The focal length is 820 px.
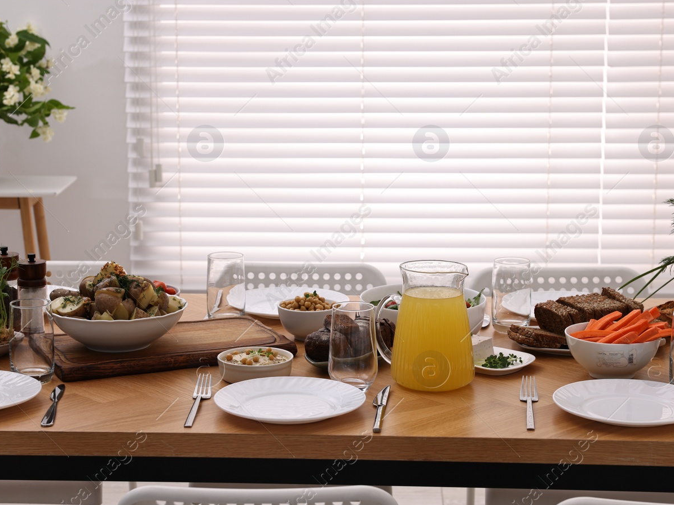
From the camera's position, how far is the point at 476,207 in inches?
118

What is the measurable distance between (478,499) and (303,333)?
1.07 meters

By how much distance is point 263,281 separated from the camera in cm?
217

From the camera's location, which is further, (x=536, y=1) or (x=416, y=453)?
(x=536, y=1)

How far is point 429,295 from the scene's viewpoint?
1310 mm

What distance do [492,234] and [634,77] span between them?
2.40 feet

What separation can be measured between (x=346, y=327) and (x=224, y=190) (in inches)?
70.1

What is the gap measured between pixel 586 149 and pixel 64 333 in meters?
2.04

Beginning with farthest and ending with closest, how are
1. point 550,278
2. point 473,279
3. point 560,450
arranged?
point 550,278 → point 473,279 → point 560,450

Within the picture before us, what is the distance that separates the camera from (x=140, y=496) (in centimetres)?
85

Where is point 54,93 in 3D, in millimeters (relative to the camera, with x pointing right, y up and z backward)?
(-1003, 565, -2899)

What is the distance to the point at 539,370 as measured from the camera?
142 centimetres

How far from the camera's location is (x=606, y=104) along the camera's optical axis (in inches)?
115

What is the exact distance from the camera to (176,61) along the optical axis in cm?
290

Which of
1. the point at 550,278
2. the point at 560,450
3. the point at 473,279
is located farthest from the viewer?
the point at 550,278

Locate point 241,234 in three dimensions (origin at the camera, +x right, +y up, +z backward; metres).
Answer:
(-0.35, 0.07, -2.99)

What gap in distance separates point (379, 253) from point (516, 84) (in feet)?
2.52

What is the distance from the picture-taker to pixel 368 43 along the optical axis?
2.89m

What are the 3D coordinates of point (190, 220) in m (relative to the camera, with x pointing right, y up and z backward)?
(-0.53, 0.12, -2.99)

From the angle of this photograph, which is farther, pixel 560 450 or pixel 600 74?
pixel 600 74

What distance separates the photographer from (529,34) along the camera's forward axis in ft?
9.46

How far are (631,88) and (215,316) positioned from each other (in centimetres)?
191

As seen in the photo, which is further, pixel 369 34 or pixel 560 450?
pixel 369 34
